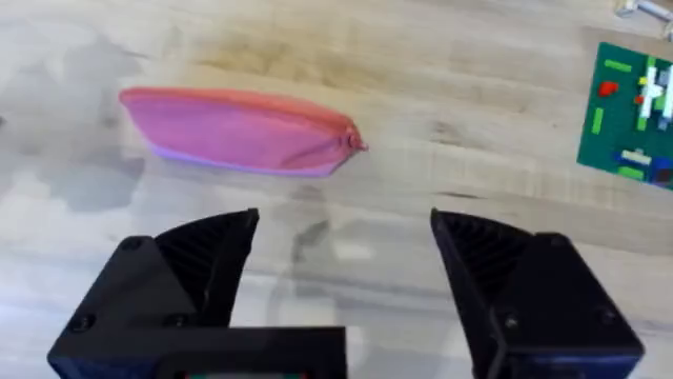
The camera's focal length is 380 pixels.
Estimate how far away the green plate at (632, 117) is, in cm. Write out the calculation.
Actual size: about 15.8 cm
Edge pixels: (623, 175), (647, 54)
Size in the image = sqrt((647 - 623)^2 + (175 - 54)^2) = 123 px
Distance from the camera = focal length * actual size / size in the image = 380 * 15.8 / 123 = 48.8 cm
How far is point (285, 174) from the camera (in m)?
0.423
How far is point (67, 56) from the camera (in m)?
0.441
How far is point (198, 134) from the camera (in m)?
0.378
